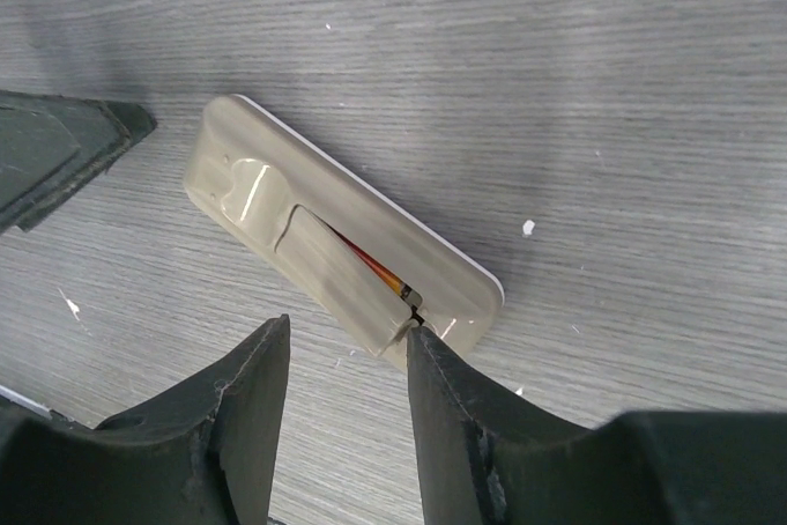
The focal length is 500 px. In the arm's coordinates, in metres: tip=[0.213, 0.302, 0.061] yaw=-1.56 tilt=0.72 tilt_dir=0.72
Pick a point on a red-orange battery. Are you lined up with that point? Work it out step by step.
Red-orange battery: pixel (372, 264)
Spot straight below the gripper: (382, 308)
Offset right in the image: about -0.006 m
Offset up in the image: about 0.014 m
Image right, in the arm's axes = (cos(yaw), sin(yaw)) = (cos(-1.56), sin(-1.56)) = (0.011, -1.000)
Image up, in the arm's axes = (-sin(yaw), cos(yaw)) = (1.000, 0.011)
Move = offset right * image right + offset up * image up = -0.006 * (0.011, -1.000) + 0.014 * (1.000, 0.011) = (0.014, 0.006) m
Goal = tip + move = (0.213, 0.302) + (0.014, 0.006) = (0.227, 0.308) m
Length of the move = sqrt(0.014^2 + 0.006^2) = 0.015 m
Lined up (within 0.02 m)? 0.015 < 0.02, so yes
